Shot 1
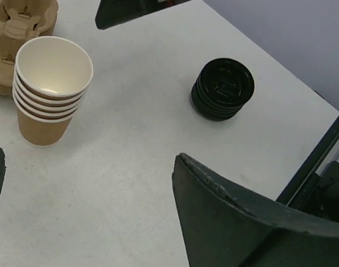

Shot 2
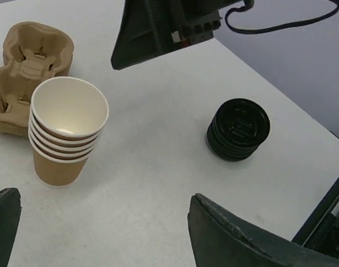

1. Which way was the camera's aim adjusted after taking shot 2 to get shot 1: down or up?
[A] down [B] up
A
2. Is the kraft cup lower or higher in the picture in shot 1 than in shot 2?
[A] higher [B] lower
A
